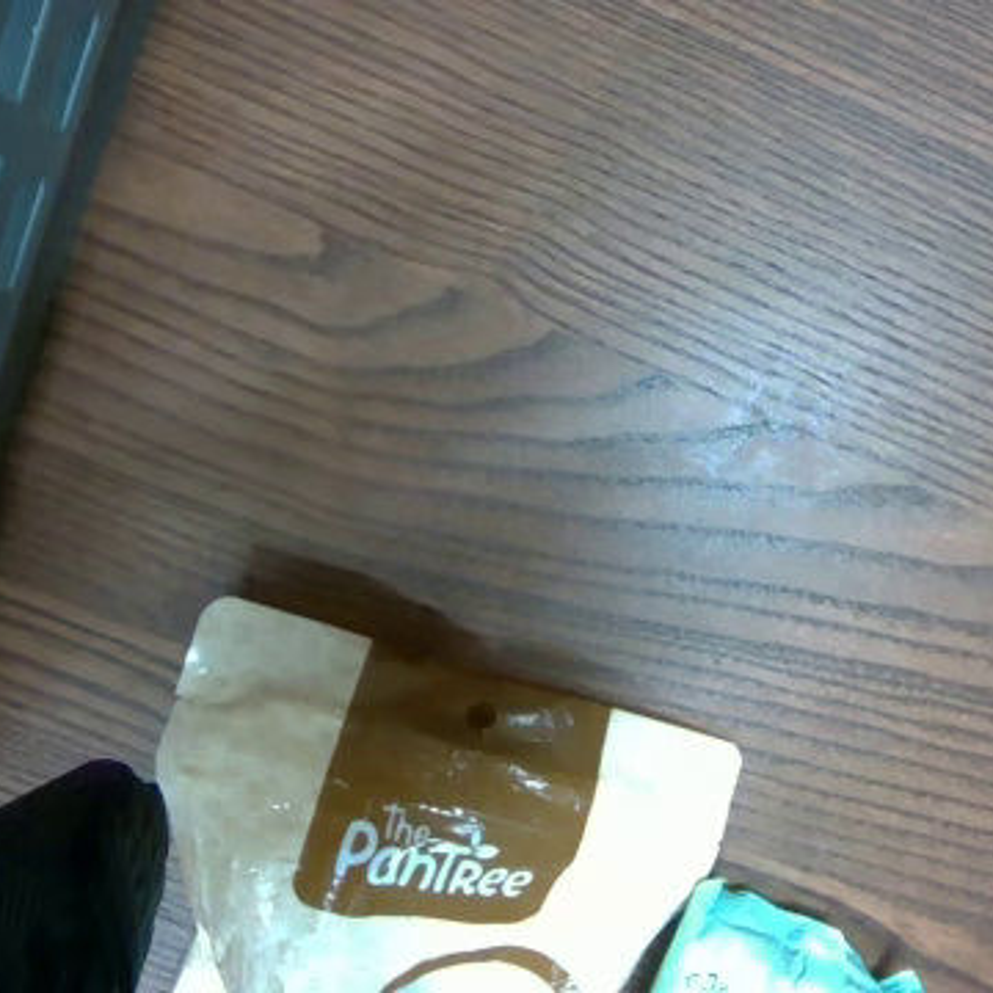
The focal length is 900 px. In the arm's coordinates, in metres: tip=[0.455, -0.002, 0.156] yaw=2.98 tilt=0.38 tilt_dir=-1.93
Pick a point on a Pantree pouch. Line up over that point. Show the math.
Pantree pouch: at (448, 826)
Going straight down, the gripper lands at: (530, 571)
Gap right in the picture ≈ -0.021 m
Gap up in the picture ≈ -0.060 m
Picture right, in the arm's axes = (cos(yaw), sin(yaw)) = (cos(2.98), sin(2.98)) = (-0.987, 0.161)
Picture up, in the arm's axes = (-sin(yaw), cos(yaw)) = (-0.161, -0.987)
Move = gap right × picture right + gap up × picture up = -0.021 × (-0.987, 0.161) + (-0.060) × (-0.161, -0.987) = (0.030, 0.056) m
New position = tip + move = (0.455, -0.002) + (0.030, 0.056) = (0.485, 0.054) m
Length of the move = √(0.030² + 0.056²) = 0.064 m
Lined up already (within 0.02 m)? 0.064 ≥ 0.02, so no
